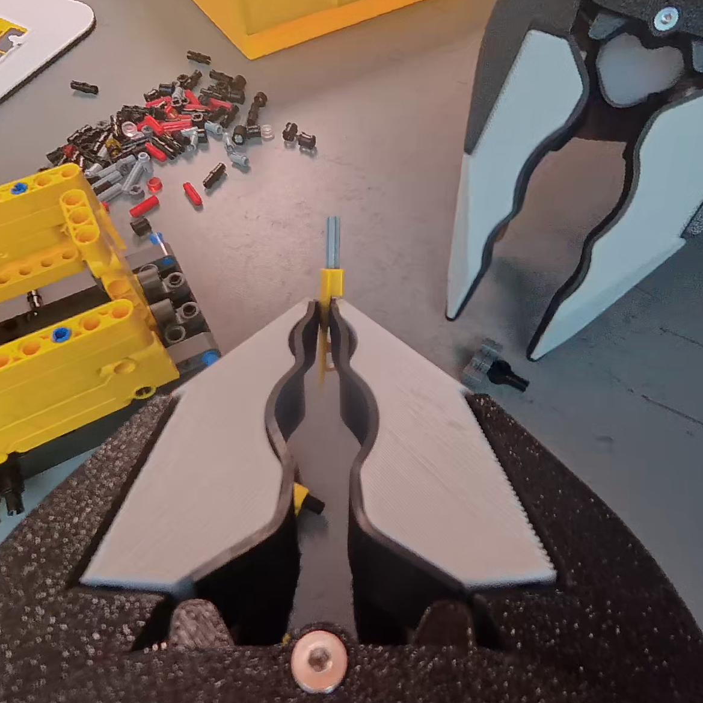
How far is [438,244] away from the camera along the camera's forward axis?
24.1 centimetres

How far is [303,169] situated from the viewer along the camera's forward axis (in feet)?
0.874

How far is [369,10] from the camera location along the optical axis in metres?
0.335

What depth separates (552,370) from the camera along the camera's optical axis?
0.680 ft

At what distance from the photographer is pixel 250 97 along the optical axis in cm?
29.8

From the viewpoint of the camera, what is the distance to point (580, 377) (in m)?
0.205

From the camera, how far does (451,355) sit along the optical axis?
0.688ft

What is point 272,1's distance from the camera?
0.910 ft

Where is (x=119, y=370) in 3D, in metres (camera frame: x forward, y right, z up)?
(0.144, -0.071, -0.006)

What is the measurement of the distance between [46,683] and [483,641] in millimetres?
51

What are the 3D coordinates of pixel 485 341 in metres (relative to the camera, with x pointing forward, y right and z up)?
(0.208, 0.056, 0.004)

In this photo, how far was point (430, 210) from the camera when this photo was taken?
9.94 inches

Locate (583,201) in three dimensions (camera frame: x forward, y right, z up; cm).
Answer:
(25.7, 11.9, 7.7)

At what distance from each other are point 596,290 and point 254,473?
0.476ft
